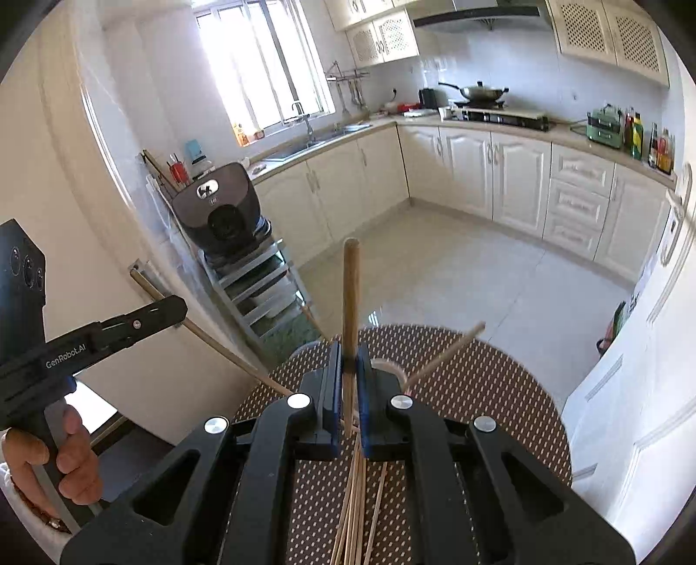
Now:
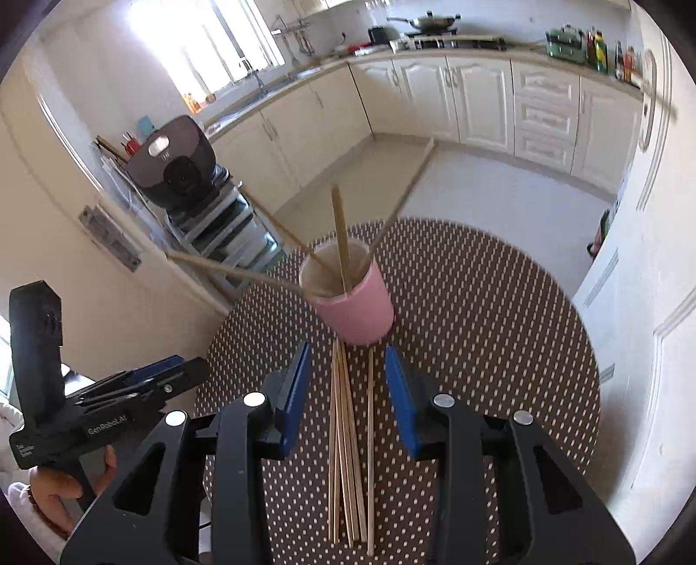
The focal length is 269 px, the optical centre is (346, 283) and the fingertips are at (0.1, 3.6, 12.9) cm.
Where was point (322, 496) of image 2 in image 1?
[327, 551]
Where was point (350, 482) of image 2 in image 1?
[353, 544]
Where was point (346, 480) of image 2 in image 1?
[350, 543]
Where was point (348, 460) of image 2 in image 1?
[354, 528]
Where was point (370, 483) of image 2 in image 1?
[369, 547]
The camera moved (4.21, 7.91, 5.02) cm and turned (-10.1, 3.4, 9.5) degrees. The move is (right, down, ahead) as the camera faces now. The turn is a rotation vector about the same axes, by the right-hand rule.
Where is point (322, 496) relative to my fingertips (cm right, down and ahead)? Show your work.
In image 1: (327, 551)
Lens distortion: too large to triangulate
Estimated depth: about 23.1 cm
Right of the camera: about -2.7 cm
Down from the camera: about 24.0 cm
Offset = (right, down, depth) - fingertips = (-2.7, 24.0, 23.1) - (0.1, 3.6, 12.9) = (-2.8, 20.4, 10.2) cm
Would closing now pinch that exact spot? no
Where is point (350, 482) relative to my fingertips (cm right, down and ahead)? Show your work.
In image 1: (353, 544)
Lens distortion: too large to triangulate
Estimated depth: about 22.8 cm
Right of the camera: about 0.4 cm
Down from the camera: about 21.2 cm
Offset = (right, down, depth) - fingertips = (0.4, 21.2, 22.8) - (0.1, 3.6, 12.9) = (0.3, 17.6, 9.9) cm
Would closing now pinch that exact spot? no
